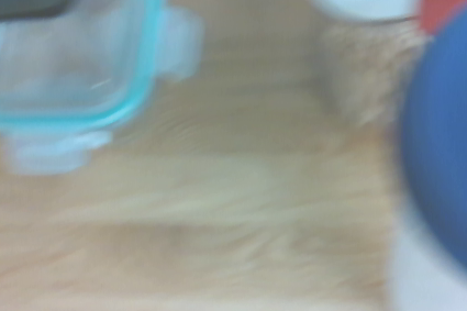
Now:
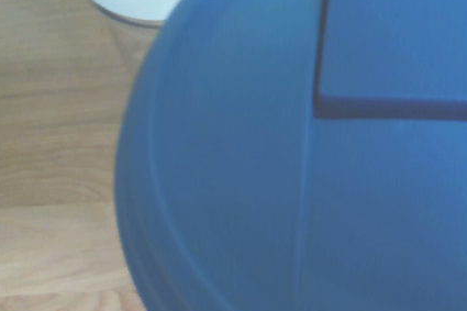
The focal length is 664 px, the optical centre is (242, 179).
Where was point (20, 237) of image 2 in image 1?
[213, 179]
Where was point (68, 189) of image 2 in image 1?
[251, 143]
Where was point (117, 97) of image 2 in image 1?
[292, 69]
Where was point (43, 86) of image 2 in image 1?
[232, 56]
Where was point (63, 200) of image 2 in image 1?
[247, 152]
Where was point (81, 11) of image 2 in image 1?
out of view
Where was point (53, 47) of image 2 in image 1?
[240, 23]
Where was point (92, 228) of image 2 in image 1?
[270, 176]
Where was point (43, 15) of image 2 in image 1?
out of view
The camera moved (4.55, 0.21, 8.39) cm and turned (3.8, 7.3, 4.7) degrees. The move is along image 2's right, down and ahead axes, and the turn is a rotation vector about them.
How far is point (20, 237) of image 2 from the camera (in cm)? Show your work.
Match in image 1: (213, 179)
Lens distortion: small
Corrected for the turn = (213, 179) rotated by (-3.8, -7.3, -4.7) degrees = (129, 229)
Disparity in x = 129 − 20 = 109 px
Pixels from centre = 129 − 242 = -113 px
Depth = (focal length × move right − pixels from centre × move ahead) ÷ disparity = (664 × 4.55 − (-113) × 8.39) ÷ 109 = (3021.2 − (-948.07)) ÷ 109 = 3969.27 ÷ 109 = 36.4 cm
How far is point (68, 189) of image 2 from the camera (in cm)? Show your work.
Match in image 1: (251, 143)
Lens distortion: small
Corrected for the turn = (251, 143) rotated by (-3.8, -7.3, -4.7) degrees = (165, 190)
Disparity in x = 165 − 68 = 97 px
Pixels from centre = 165 − 242 = -77 px
Depth = (focal length × move right − pixels from centre × move ahead) ÷ disparity = (664 × 4.55 − (-77) × 8.39) ÷ 97 = (3021.2 − (-646.03)) ÷ 97 = 3667.23 ÷ 97 = 37.8 cm
